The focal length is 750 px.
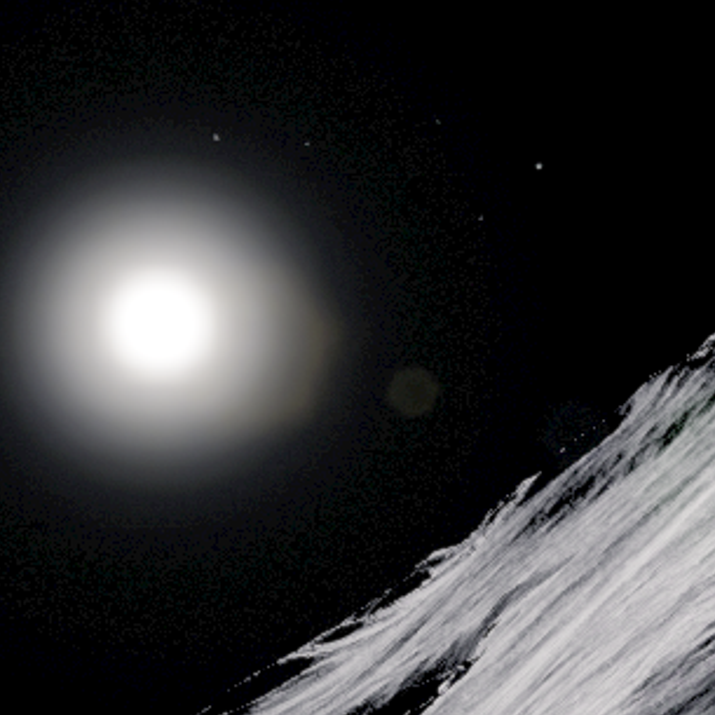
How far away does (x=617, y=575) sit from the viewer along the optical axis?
57.8 metres

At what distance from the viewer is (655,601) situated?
84.1 feet

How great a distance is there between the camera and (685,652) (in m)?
16.9

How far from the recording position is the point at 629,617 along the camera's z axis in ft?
86.2

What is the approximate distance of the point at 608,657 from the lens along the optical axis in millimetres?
22897

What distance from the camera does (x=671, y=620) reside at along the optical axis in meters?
21.0

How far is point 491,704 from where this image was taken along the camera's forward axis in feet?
169
